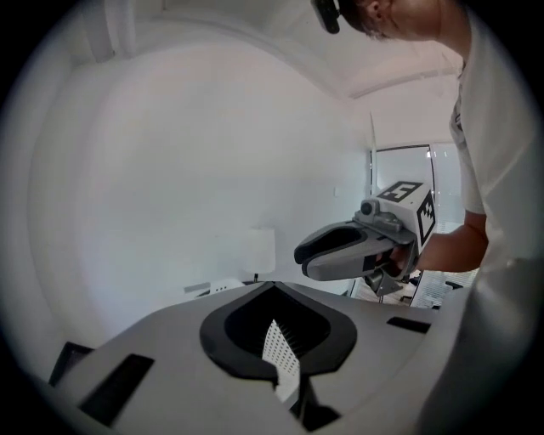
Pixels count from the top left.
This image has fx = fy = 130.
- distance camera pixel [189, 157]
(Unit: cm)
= 52.2
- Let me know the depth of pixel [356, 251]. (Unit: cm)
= 10.7
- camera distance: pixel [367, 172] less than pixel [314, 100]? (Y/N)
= N
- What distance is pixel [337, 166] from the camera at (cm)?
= 111.0
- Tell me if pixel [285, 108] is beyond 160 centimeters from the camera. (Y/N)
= N
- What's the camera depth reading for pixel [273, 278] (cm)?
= 85.2
